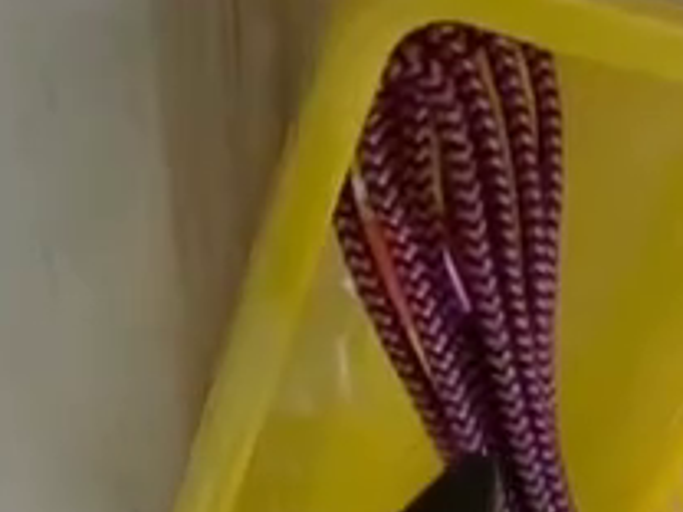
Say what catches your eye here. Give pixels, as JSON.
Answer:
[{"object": "magenta braided USB cable", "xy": [467, 310]}]

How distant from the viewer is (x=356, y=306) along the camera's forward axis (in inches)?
6.68

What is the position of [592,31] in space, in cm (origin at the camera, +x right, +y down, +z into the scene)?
(2.1, -1.9, 9.0)

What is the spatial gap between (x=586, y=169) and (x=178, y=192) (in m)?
0.06

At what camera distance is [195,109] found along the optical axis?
0.15 metres

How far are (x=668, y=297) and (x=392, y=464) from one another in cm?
5.7

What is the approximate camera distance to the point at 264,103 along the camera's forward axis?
15.5 centimetres

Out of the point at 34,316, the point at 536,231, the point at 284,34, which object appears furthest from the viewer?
the point at 34,316

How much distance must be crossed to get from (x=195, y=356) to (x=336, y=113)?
9.5 centimetres

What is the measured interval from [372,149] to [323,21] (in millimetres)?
42

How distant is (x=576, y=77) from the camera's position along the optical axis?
0.15 metres

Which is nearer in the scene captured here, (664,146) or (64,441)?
(664,146)

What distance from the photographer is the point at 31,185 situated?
0.517 feet

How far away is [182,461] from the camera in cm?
19.2

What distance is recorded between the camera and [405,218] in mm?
114

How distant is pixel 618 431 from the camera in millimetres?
198

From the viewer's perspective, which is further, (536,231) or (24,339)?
(24,339)

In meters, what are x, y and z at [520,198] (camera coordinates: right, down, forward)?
(0.020, -0.006, 0.115)
